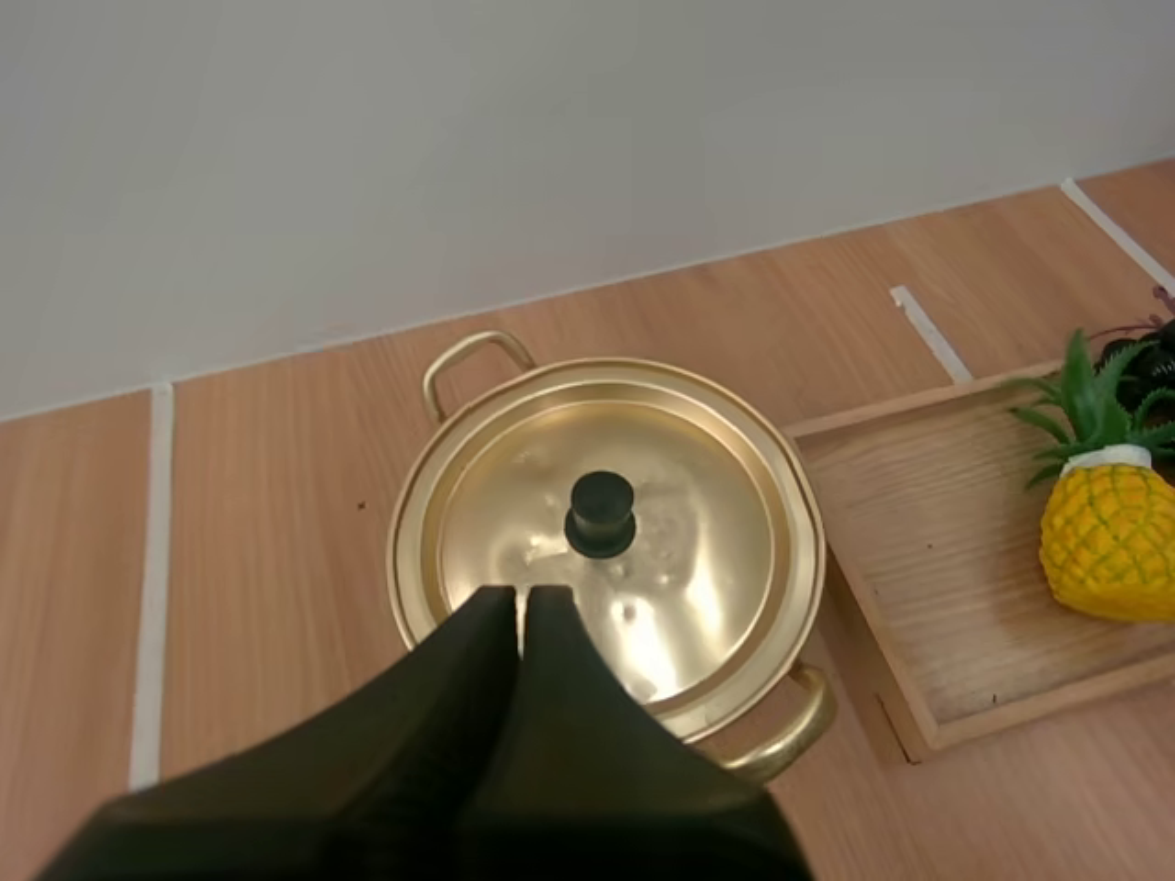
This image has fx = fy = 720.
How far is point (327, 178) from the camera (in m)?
0.345
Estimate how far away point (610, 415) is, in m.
0.317
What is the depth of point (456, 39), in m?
0.308
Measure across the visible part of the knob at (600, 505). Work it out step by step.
Actual size ≈ 3.4 cm
Endpoints: (600, 472), (600, 558)
Size in the image = 558 − 472 = 86 px
